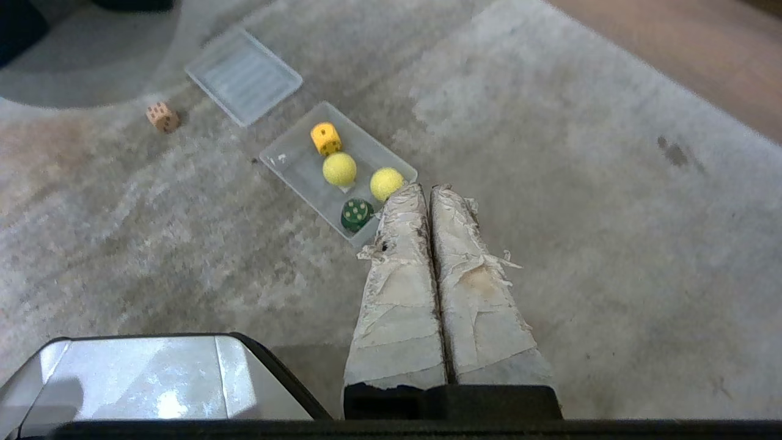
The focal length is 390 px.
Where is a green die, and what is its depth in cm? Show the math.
Location: (357, 208)
Edges: (346, 228), (364, 200)
Size in pixels = √((364 − 346)² + (228 − 200)²) = 33 px
Actual size ≈ 6.1 cm
Distance from the camera = focal length × actual size / size in pixels = 390 × 6.1 / 33 = 72.1 cm
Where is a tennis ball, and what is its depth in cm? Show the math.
Location: (381, 181)
Edges: (372, 193), (396, 171)
Size in pixels = √((396 − 372)² + (193 − 171)²) = 33 px
Actual size ≈ 6.2 cm
Distance from the camera = focal length × actual size / size in pixels = 390 × 6.2 / 33 = 73.3 cm
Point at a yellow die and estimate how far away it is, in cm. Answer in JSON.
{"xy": [324, 135], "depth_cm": 80.0}
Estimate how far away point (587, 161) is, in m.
0.784
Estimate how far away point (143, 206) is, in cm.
83.8
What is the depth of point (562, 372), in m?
0.638
